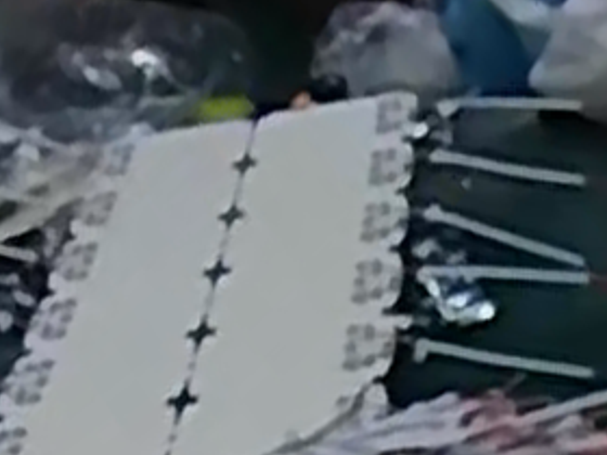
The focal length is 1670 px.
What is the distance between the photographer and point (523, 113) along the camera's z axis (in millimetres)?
907

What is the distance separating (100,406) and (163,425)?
3.6 cm

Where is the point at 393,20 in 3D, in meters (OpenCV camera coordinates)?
(0.056, -0.130, 1.060)

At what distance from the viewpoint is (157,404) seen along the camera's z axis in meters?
0.73

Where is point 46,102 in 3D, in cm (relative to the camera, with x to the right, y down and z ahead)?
(-15.9, -7.7, 102.8)

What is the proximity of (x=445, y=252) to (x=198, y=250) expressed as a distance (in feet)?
0.40

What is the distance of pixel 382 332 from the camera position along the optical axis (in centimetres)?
74.7

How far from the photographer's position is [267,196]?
862mm

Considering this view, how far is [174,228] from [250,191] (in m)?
0.04

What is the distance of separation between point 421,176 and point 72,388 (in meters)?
0.21

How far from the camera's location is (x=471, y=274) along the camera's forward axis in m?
0.78

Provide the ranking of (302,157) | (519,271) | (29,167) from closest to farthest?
(519,271), (302,157), (29,167)

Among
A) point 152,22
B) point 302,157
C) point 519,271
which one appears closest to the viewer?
point 519,271

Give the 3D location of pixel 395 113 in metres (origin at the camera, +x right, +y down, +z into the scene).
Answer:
(0.049, -0.061, 0.901)

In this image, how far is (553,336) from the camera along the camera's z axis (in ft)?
2.59

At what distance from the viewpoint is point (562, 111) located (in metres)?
0.91

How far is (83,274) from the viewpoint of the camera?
2.763 feet

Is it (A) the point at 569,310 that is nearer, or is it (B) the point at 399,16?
(A) the point at 569,310

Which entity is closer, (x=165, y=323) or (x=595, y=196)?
(x=165, y=323)

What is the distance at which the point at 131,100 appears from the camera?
1.03m

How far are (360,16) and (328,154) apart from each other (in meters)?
0.21

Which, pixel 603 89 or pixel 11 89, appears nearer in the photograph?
pixel 603 89

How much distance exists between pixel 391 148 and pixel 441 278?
4.27 inches
